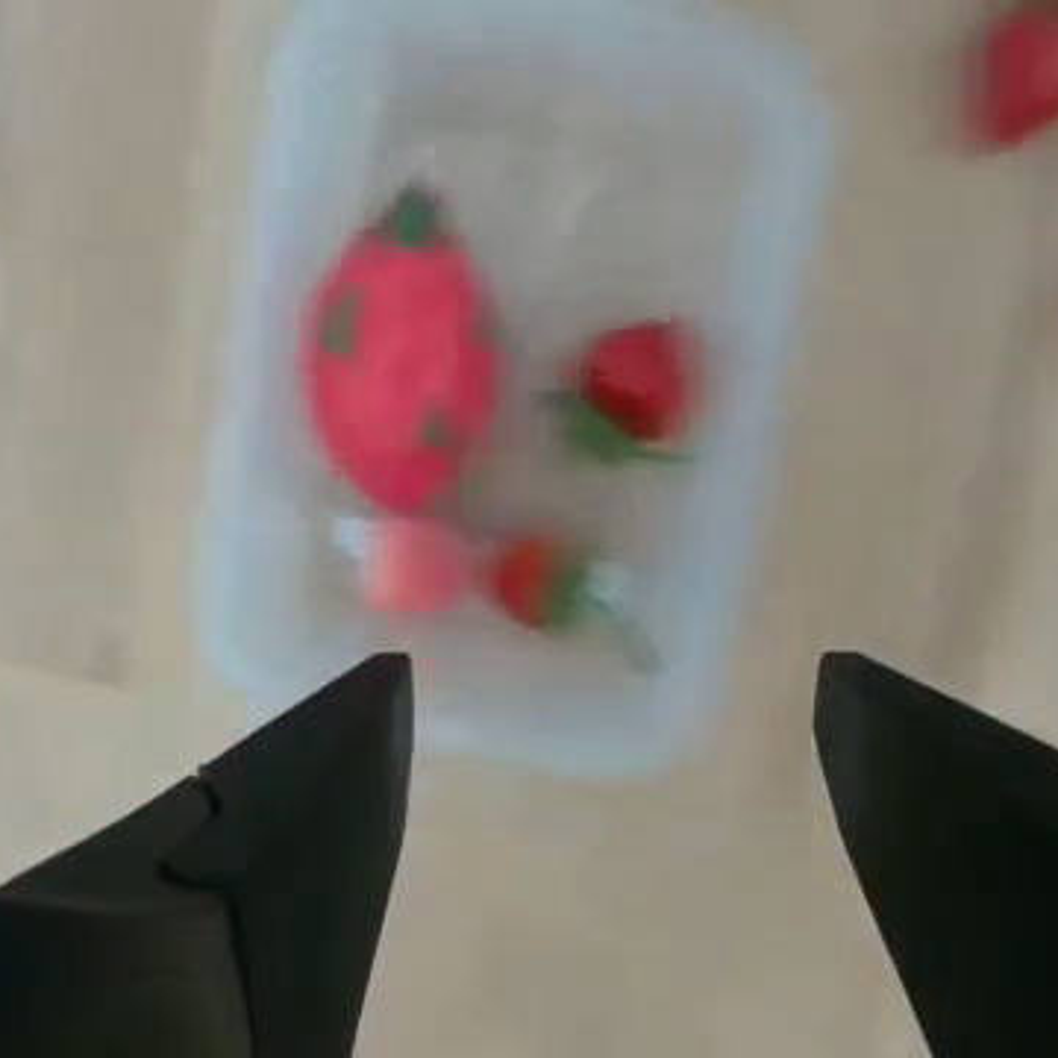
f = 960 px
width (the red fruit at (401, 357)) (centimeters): 4.5
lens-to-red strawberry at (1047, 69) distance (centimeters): 23.0
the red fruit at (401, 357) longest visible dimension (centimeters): 6.7
